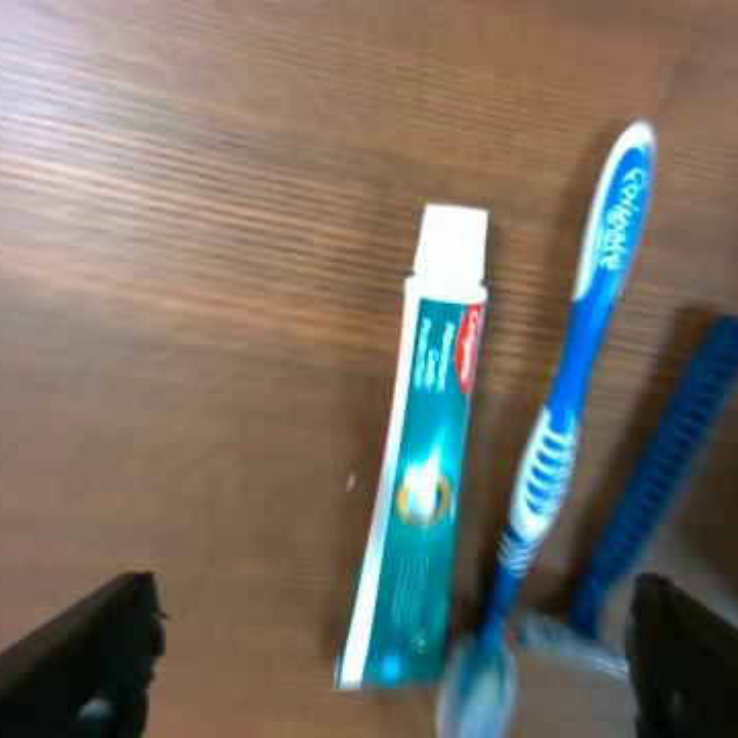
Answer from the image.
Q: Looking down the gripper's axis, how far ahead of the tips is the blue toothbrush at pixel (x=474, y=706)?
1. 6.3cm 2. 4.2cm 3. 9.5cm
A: 1
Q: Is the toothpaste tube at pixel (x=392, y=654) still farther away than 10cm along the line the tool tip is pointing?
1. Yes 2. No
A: 2
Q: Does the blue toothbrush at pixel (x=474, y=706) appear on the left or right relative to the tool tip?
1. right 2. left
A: 1
